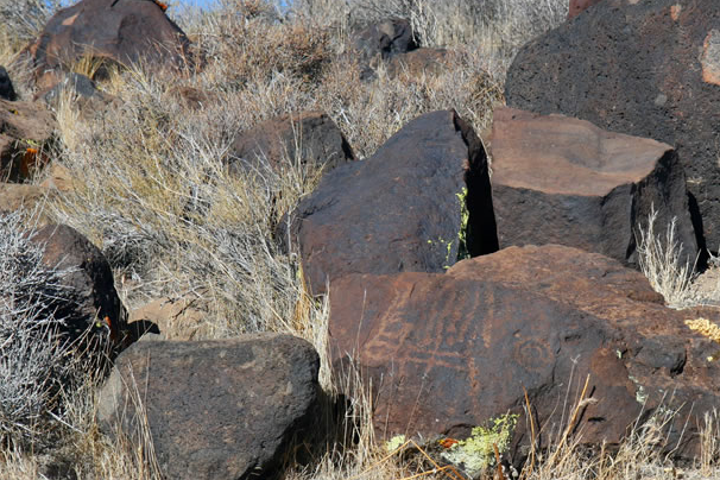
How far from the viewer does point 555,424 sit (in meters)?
3.51

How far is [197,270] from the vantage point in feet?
18.9

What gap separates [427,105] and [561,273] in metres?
3.99

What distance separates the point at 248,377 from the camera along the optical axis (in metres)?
3.66

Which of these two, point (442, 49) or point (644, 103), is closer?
point (644, 103)

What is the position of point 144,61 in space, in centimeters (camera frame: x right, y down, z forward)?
(-233, -193, 1009)

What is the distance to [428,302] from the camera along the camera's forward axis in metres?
3.81

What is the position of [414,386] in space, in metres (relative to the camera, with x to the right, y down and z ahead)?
(0.21, 0.58, 3.60)

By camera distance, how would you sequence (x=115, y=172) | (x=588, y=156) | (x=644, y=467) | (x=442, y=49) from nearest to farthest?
1. (x=644, y=467)
2. (x=588, y=156)
3. (x=115, y=172)
4. (x=442, y=49)

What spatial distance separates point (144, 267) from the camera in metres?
6.25

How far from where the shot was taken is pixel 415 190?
5114mm

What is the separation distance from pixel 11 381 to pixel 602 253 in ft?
9.92

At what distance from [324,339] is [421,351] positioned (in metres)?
0.81

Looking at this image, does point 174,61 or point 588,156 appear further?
point 174,61

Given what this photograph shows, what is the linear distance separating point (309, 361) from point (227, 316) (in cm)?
169

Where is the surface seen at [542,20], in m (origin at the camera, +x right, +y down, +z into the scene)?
(2.11, -2.53, 10.69)

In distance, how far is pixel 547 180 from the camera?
5113mm

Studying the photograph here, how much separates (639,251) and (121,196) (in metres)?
3.60

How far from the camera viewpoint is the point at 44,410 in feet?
13.3

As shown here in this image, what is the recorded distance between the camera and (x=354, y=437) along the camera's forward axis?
154 inches

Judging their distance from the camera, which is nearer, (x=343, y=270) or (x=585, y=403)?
(x=585, y=403)

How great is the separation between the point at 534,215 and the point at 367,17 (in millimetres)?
7978

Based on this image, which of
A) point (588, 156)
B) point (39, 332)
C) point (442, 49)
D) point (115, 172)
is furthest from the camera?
point (442, 49)
